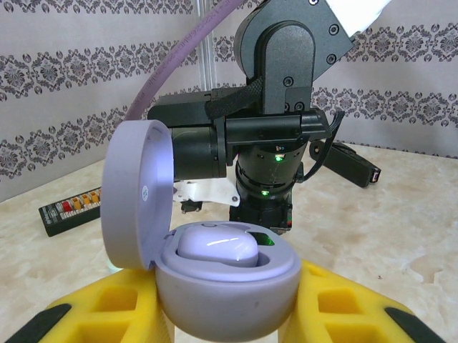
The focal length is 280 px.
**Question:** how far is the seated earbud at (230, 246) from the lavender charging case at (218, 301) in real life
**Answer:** 14mm

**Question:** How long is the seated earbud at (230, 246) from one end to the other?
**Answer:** 20mm

